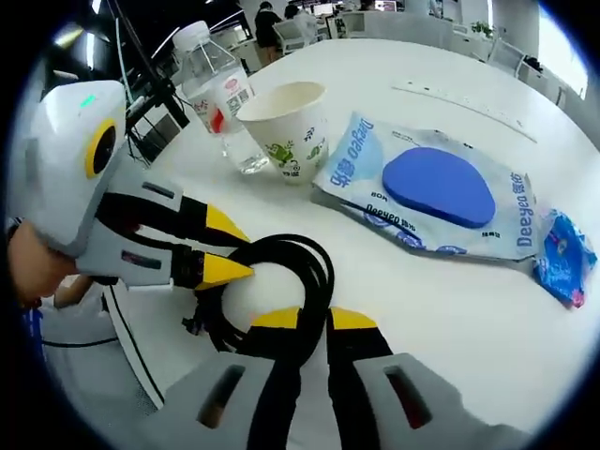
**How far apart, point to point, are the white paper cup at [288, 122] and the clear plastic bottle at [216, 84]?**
About 8 centimetres, straight-line.

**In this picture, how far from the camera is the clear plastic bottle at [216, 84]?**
12 centimetres or so.

